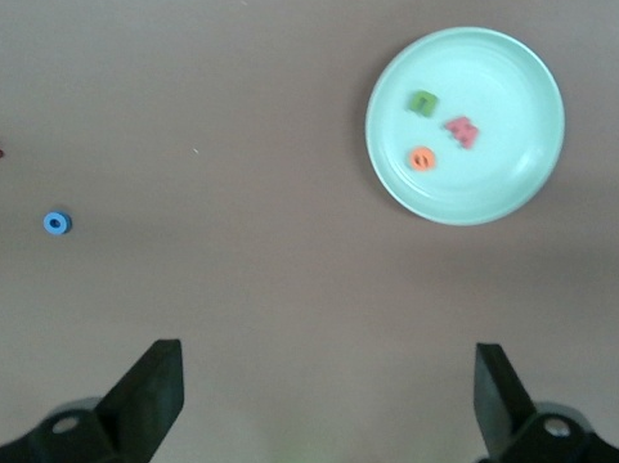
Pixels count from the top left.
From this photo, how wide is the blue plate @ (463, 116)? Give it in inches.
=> 7.8 in
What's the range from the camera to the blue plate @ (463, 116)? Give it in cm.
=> 51.5 cm
